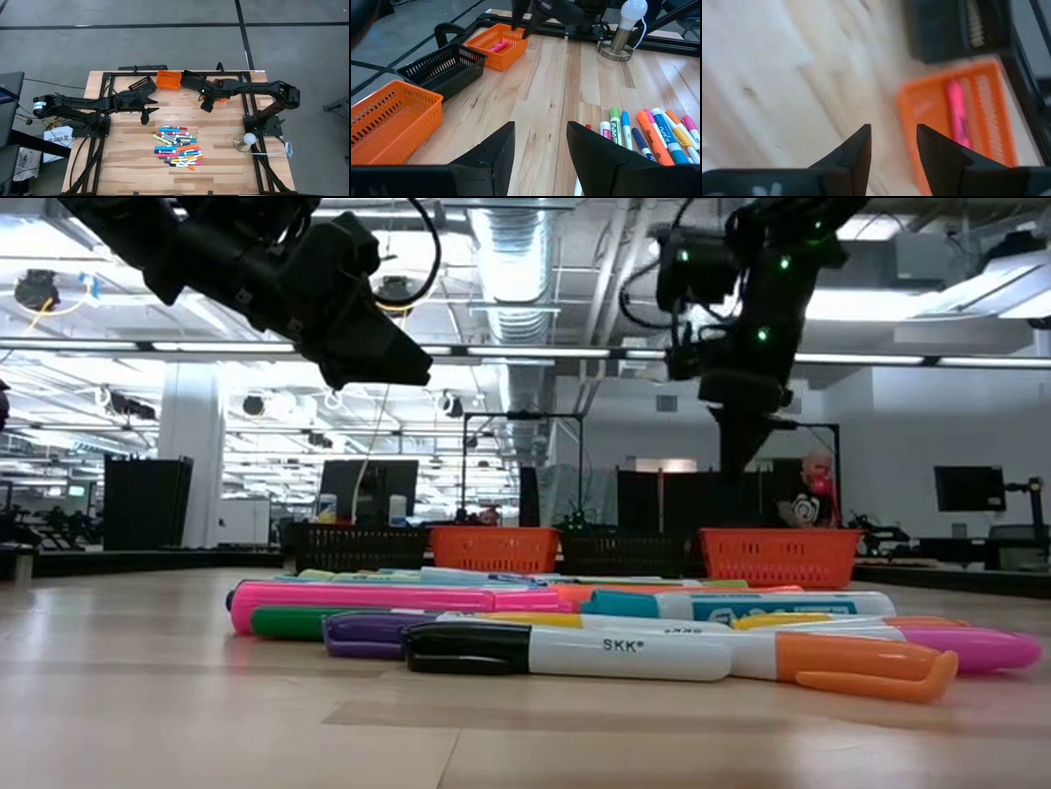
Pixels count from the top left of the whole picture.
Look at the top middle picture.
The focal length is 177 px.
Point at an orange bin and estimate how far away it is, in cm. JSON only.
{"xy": [509, 51], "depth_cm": 43.0}
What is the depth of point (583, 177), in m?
0.084
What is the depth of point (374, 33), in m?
2.408
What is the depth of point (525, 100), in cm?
37.8
